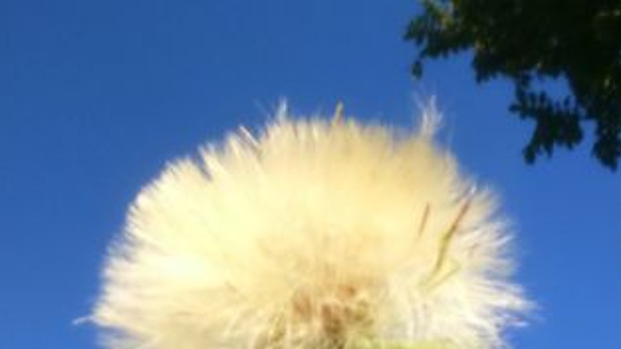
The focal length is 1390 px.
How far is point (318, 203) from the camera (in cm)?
13.7
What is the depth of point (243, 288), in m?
0.14
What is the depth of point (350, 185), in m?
0.14
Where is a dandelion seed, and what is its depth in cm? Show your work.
Position in the image: (310, 280)
Edges: (100, 300), (508, 268)
Size in pixels = √((508 − 100)² + (300 − 268)²) = 409 px
Real size ≈ 4.1 cm
Depth = focal length × real size ÷ size in pixels = 1390 × 4.1 ÷ 409 = 13.9 cm
